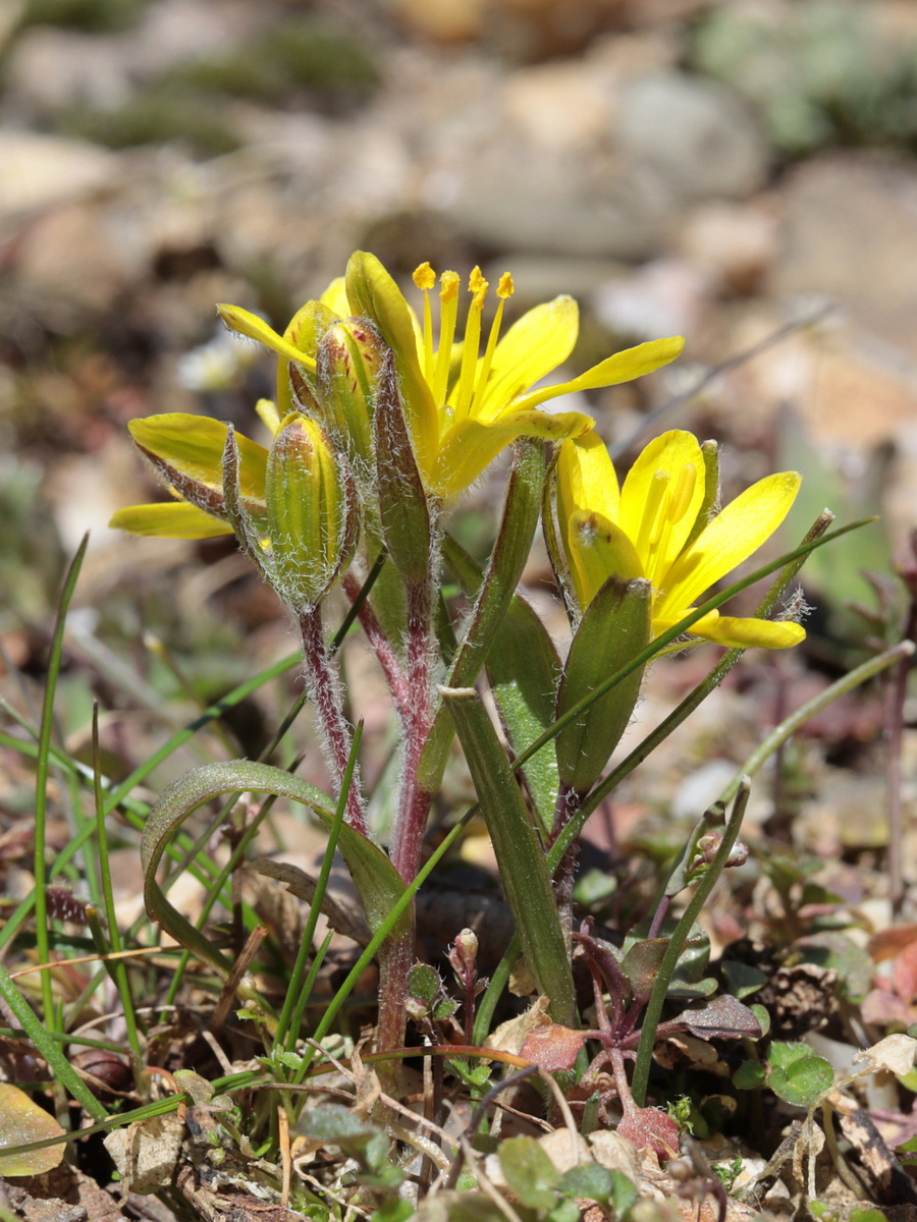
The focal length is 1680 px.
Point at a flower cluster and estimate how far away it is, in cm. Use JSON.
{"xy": [448, 447], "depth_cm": 11.7}
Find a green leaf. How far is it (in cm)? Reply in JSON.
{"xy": [490, 595], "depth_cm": 11.7}
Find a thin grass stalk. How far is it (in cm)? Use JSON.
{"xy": [45, 775], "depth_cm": 13.0}
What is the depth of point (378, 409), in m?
0.113
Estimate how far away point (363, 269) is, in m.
0.114
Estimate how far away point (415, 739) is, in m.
0.123
